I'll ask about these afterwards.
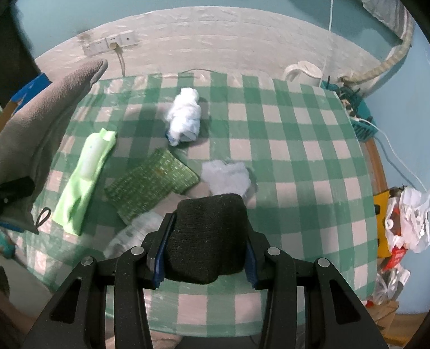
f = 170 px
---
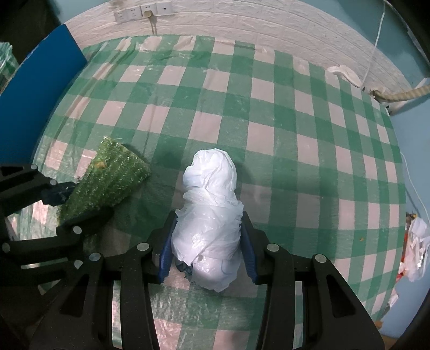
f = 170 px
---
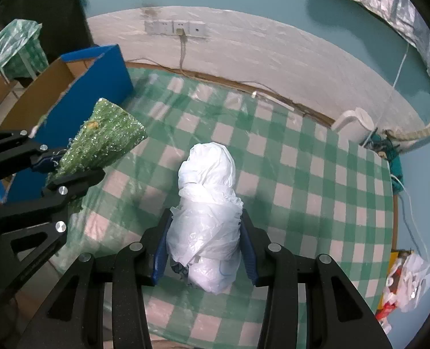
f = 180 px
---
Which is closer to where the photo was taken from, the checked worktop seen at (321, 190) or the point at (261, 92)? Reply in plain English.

the checked worktop seen at (321, 190)

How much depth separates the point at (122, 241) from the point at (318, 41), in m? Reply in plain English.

The point at (318, 41) sits 0.264 metres further back.

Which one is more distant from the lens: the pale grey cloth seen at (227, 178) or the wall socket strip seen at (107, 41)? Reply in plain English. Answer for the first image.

The wall socket strip is more distant.

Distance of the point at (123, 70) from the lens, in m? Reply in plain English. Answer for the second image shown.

Depth: 0.183 metres.

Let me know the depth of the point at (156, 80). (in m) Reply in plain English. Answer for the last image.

Looks like 0.295 metres.

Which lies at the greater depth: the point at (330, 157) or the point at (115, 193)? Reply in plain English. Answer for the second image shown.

The point at (330, 157), it's more distant.

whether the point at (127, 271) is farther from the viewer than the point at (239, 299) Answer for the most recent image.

no

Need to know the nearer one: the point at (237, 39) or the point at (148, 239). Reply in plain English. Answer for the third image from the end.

The point at (148, 239) is nearer the lens.

